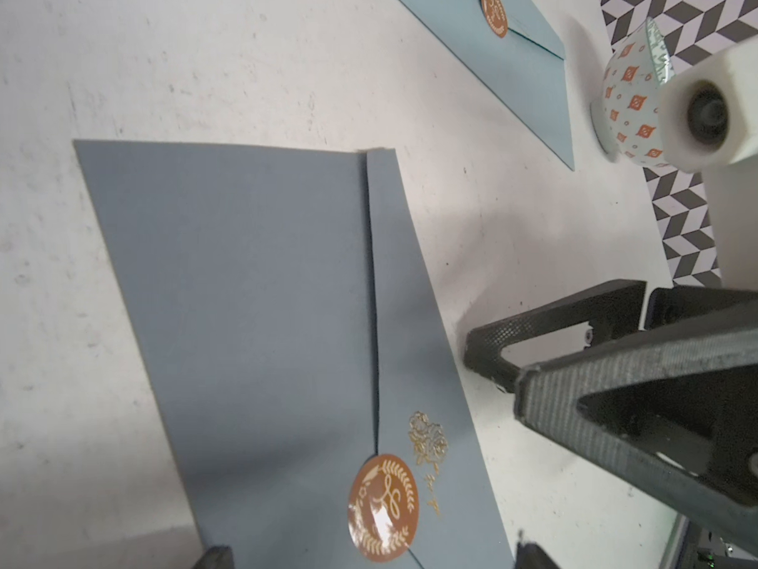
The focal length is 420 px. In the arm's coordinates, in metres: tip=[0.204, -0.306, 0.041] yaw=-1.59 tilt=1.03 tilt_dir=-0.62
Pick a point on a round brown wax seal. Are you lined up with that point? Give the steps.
Round brown wax seal: at (381, 506)
Where the gripper would land if lowered straight down: (290, 540)
Offset right in the picture ≈ 0.035 m
Offset up in the picture ≈ 0.006 m
Picture right, in the arm's axes = (cos(yaw), sin(yaw)) = (cos(-1.59), sin(-1.59)) = (-0.019, -1.000)
Picture up, in the arm's axes = (-sin(yaw), cos(yaw)) = (1.000, -0.019)
Move = offset right * picture right + offset up * picture up = 0.035 * (-0.019, -1.000) + 0.006 * (1.000, -0.019) = (0.005, -0.035) m
New position = tip + move = (0.204, -0.306) + (0.005, -0.035) = (0.209, -0.341) m
Length of the move = sqrt(0.005^2 + (-0.035)^2) = 0.035 m
Lined up (within 0.02 m)? 0.035 >= 0.02, so no
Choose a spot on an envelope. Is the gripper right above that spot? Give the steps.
Envelope: at (264, 251)
Where the gripper would land if lowered straight down: (290, 540)
Offset right in the picture ≈ -0.014 m
Offset up in the picture ≈ 0.074 m
Picture right, in the arm's axes = (cos(yaw), sin(yaw)) = (cos(-1.59), sin(-1.59)) = (-0.019, -1.000)
Picture up, in the arm's axes = (-sin(yaw), cos(yaw)) = (1.000, -0.019)
Move = offset right * picture right + offset up * picture up = -0.014 * (-0.019, -1.000) + 0.074 * (1.000, -0.019) = (0.074, 0.013) m
New position = tip + move = (0.204, -0.306) + (0.074, 0.013) = (0.278, -0.293) m
Length of the move = sqrt(0.074^2 + 0.013^2) = 0.075 m
Lined up (within 0.02 m)? 0.075 >= 0.02, so no
